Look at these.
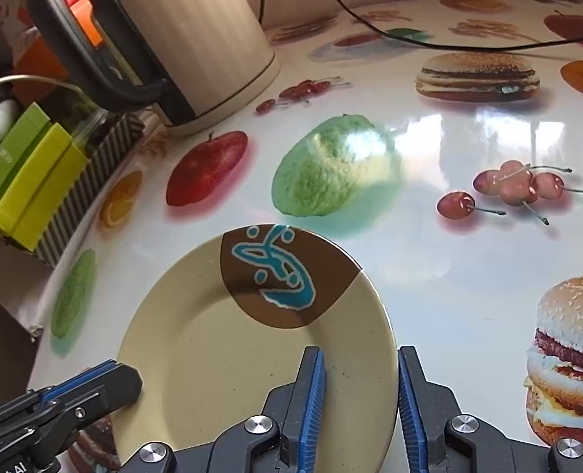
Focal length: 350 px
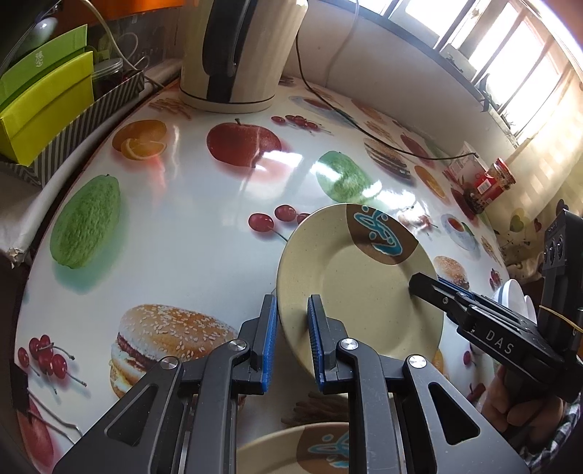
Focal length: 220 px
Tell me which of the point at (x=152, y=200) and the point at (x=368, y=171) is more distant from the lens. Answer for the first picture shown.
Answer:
The point at (x=152, y=200).
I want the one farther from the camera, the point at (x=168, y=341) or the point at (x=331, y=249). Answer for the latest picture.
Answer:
The point at (x=331, y=249).
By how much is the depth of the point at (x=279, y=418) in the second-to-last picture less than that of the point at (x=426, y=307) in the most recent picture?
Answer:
0.074 meters.
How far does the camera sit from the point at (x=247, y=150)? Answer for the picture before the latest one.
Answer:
0.270 meters.
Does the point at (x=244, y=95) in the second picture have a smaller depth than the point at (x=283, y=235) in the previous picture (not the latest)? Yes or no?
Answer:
No.
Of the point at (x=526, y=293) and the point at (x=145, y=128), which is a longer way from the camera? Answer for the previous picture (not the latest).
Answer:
The point at (x=145, y=128).
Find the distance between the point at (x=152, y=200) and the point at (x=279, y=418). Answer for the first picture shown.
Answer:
0.260 meters.
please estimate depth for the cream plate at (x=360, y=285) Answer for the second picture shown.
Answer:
0.153 meters.
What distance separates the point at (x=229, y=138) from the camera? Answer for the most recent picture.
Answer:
0.218 meters.
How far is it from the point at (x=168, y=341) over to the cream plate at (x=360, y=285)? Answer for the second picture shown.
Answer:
0.136 meters.
